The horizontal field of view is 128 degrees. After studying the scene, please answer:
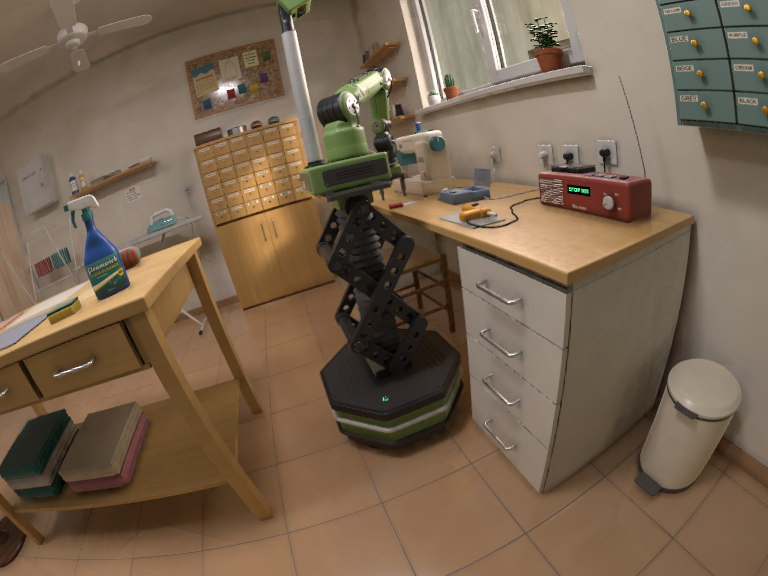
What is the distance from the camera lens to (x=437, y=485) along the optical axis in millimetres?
1002

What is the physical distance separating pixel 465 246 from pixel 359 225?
0.306 metres

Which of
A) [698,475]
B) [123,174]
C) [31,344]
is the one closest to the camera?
[31,344]

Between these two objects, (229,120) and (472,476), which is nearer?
(472,476)

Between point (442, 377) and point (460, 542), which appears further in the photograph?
point (442, 377)

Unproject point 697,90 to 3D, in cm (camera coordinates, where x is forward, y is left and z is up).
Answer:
(49.1, -77.2, 48.6)

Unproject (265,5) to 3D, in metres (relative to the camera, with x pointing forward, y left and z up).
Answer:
(2.181, 1.043, 2.486)

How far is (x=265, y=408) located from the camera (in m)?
1.537

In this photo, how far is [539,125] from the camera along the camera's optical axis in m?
1.218

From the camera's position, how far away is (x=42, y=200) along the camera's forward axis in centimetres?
189.1

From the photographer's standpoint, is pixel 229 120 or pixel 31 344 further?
pixel 229 120

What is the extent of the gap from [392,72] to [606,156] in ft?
6.306

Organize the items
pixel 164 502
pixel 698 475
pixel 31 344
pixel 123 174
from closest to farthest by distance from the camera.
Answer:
pixel 31 344 → pixel 698 475 → pixel 164 502 → pixel 123 174

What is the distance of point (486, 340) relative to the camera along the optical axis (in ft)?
2.850

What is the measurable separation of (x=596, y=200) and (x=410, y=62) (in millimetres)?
1791

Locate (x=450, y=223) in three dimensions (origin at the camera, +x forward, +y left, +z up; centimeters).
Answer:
(100.6, -19.9, 19.3)

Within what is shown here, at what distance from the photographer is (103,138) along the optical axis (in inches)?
82.12

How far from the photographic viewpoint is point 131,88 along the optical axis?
2.039m

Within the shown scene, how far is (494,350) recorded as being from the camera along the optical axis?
920mm

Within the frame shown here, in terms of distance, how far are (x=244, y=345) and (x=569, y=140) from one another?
219.3 cm

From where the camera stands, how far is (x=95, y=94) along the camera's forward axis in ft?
6.277

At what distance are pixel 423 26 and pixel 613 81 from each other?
5.090 feet

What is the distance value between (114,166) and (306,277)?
2041 mm
